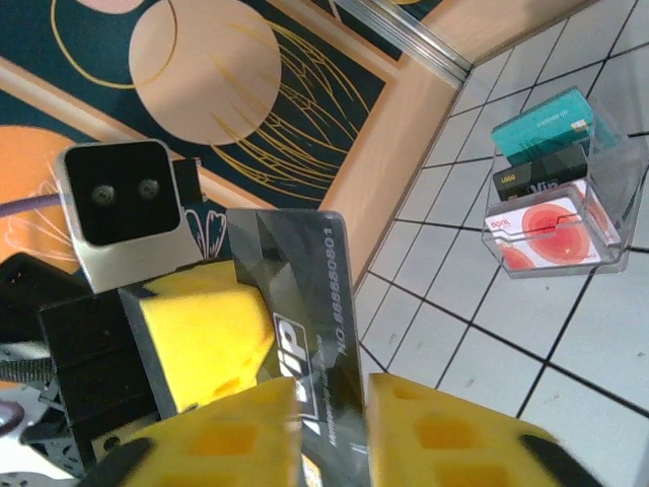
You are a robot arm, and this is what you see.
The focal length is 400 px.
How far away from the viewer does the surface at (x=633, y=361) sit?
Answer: 0.249m
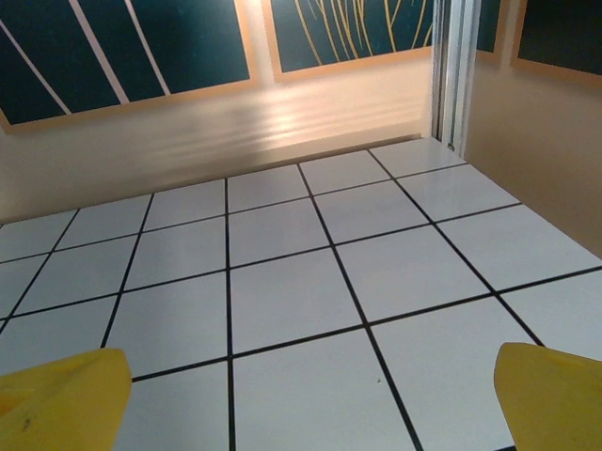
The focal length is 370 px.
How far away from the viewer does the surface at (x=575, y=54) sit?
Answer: 0.342m
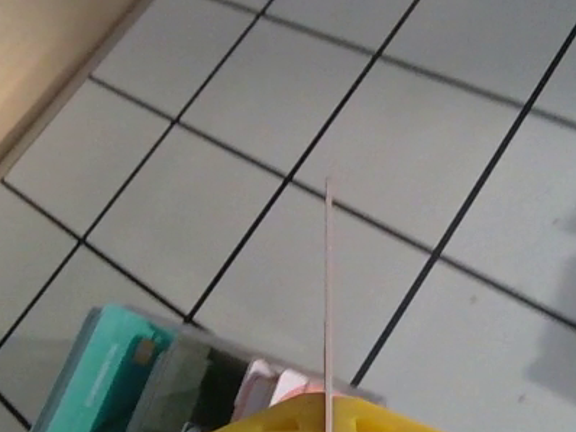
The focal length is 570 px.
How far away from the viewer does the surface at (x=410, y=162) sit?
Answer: 0.322m
